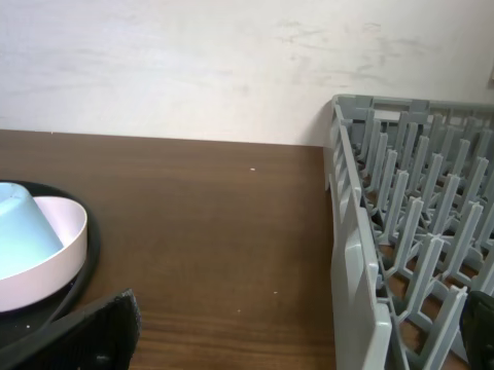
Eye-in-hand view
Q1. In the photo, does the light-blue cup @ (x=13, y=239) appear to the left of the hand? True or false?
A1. True.

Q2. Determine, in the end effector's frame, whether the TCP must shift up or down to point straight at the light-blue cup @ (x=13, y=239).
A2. Down.

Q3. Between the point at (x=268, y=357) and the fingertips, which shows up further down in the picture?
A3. The point at (x=268, y=357).

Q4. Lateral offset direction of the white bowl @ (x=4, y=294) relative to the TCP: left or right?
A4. Left.

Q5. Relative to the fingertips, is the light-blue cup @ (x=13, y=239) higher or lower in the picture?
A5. Higher.

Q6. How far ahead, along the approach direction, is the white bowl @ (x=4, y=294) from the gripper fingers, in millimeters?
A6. ~127 millimeters.

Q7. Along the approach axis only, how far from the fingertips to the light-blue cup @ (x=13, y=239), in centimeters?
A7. ~14.9 centimeters.

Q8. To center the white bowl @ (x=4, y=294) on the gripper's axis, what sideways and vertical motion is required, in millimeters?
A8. 229 millimeters to the left, 116 millimeters down.

